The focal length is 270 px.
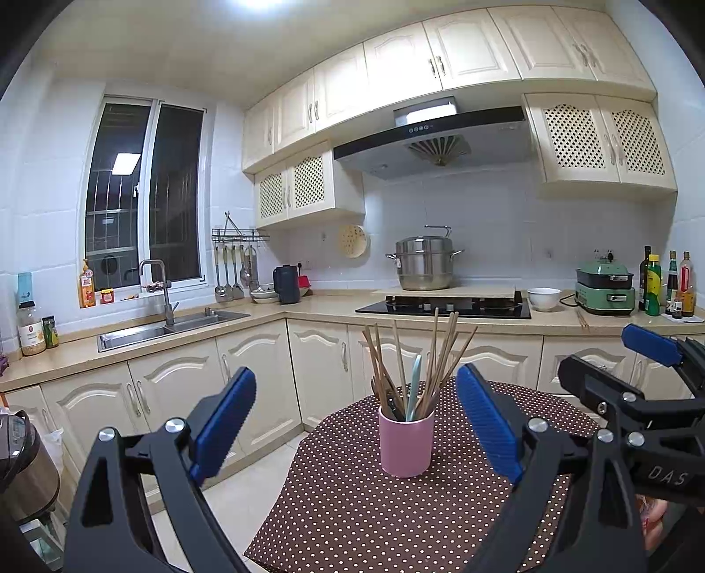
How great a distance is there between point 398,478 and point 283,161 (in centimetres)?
185.9

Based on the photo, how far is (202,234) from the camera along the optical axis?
5.268 ft

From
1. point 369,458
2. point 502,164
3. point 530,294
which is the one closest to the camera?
point 369,458

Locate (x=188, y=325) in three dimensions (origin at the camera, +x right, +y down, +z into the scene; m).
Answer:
(-0.848, 0.155, 1.190)

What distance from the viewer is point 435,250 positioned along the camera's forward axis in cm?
117.5

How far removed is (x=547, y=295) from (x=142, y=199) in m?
2.20

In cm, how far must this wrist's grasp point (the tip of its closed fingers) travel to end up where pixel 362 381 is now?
113.7

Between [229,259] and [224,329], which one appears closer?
[224,329]

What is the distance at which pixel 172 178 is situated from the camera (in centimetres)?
139.5

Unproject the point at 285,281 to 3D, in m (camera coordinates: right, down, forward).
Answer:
(-0.424, -0.081, 1.620)

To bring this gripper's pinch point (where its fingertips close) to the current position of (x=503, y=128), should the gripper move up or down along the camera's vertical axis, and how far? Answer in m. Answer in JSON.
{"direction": "up", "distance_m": 0.694}

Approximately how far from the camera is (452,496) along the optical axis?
281 millimetres

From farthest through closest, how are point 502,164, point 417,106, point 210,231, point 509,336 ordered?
point 210,231, point 502,164, point 417,106, point 509,336

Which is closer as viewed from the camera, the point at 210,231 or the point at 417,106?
the point at 417,106

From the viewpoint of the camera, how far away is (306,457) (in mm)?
403

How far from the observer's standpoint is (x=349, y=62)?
1.13 meters

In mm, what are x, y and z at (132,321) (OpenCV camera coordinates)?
(-1253, 149, 1142)

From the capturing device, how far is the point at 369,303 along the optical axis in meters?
1.44

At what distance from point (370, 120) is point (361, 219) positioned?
2.232 ft

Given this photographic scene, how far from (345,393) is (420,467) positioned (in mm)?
974

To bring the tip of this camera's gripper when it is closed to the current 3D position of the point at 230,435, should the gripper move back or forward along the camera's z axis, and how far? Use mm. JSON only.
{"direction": "back", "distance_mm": 47}

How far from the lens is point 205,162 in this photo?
1549 mm

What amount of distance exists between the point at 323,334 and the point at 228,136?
162.7cm

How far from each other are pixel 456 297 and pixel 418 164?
79.9 cm

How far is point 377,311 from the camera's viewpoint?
122.1cm

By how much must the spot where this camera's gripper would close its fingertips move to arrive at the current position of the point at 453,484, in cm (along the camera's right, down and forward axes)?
(14.4, 24.2, 17.5)

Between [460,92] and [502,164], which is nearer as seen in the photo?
[460,92]
